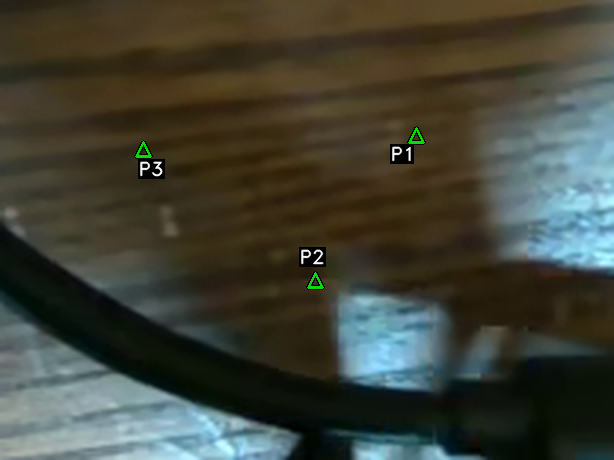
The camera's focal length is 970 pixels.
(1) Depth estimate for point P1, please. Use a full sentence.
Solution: The depth of point P1 is 7.8 cm.
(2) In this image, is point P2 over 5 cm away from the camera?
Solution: Yes
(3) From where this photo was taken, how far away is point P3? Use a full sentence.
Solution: In this image, the depth of point P3 is roughly 8.0 cm.
